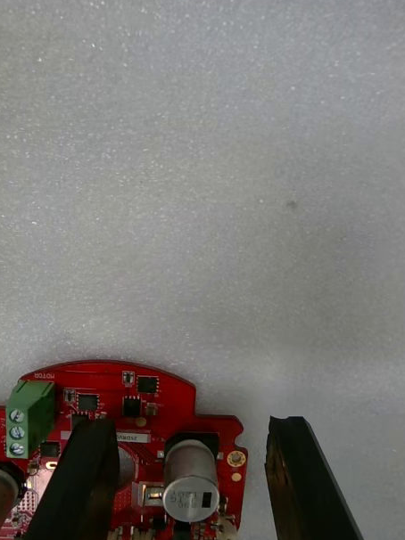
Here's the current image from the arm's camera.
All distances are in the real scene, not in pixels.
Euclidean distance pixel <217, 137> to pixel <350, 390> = 9.0 centimetres
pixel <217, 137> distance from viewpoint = 8.9 centimetres
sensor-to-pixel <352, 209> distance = 9.7 centimetres
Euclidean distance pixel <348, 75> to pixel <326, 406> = 9.9 centimetres
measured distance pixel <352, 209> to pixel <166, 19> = 6.7 centimetres
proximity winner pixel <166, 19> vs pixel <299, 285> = Pixel <166, 19>
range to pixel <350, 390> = 11.6 centimetres
